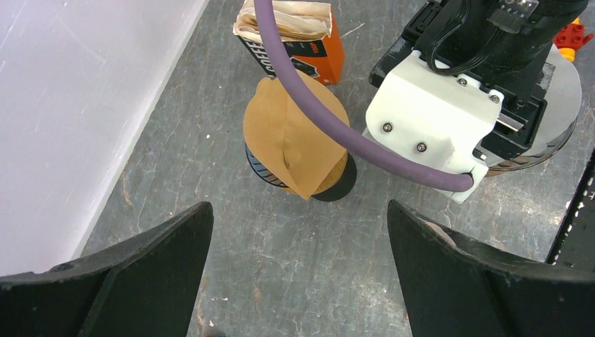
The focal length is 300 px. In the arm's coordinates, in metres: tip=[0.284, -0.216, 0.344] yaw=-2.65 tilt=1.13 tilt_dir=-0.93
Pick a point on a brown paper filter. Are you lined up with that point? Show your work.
Brown paper filter: at (296, 151)
Going straight down, the gripper lands at: (367, 228)
Offset right in the image ~ -0.055 m
Offset up in the image ~ 0.078 m
Image right, in the arm's axes = (cos(yaw), sin(yaw)) = (cos(-2.65), sin(-2.65)) = (-0.882, -0.472)
Image up, in the arm's axes = (-sin(yaw), cos(yaw)) = (0.472, -0.882)
Move = offset right * image right + offset up * image up = -0.055 * (-0.882, -0.472) + 0.078 * (0.472, -0.882) = (0.085, -0.043) m
Goal = tip + move = (0.284, -0.216) + (0.085, -0.043) = (0.369, -0.259) m
Length of the move = sqrt(0.085**2 + (-0.043)**2) = 0.095 m
Lined up (within 0.02 m)? 0.095 >= 0.02, so no
